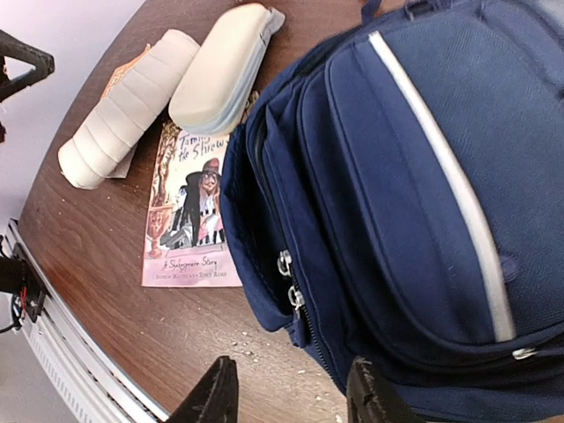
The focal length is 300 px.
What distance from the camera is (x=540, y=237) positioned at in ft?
0.395

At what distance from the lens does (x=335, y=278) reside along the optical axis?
15.0cm

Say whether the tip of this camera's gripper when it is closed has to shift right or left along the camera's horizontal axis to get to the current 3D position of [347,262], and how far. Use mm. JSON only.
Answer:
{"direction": "right", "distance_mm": 33}

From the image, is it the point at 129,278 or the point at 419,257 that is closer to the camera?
the point at 419,257

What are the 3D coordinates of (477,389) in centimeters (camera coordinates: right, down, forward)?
(10.0, 9.4, 11.4)

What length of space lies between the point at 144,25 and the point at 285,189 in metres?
0.585

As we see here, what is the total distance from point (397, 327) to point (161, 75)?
335 millimetres

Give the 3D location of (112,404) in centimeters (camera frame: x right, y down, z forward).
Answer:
(-20.2, 22.7, 25.4)

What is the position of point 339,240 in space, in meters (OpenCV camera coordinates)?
(0.031, 0.018, 0.172)

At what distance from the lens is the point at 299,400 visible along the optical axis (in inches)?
7.86

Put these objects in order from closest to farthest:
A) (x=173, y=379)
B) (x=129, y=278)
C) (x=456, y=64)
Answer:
(x=456, y=64) → (x=173, y=379) → (x=129, y=278)

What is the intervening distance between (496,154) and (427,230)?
65 mm

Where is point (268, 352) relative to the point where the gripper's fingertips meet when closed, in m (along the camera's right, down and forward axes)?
(-0.016, 0.059, 0.128)

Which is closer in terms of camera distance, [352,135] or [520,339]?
[520,339]

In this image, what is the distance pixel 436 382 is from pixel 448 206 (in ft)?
0.327

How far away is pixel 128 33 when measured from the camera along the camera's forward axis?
0.522 m

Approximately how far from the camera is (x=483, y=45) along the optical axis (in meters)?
0.167

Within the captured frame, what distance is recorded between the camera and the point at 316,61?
0.778 ft

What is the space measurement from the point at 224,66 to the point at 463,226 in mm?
250

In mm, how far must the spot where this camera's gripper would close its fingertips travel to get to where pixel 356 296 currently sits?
78

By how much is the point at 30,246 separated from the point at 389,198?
1.975ft

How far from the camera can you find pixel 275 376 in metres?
0.212

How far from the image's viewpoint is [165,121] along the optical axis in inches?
13.49

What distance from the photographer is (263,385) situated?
0.698 ft

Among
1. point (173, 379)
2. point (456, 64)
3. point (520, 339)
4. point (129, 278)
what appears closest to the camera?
point (520, 339)

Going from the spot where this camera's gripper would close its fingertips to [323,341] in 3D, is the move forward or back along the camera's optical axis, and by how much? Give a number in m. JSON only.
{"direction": "forward", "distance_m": 0.041}

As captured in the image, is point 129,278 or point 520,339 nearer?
point 520,339
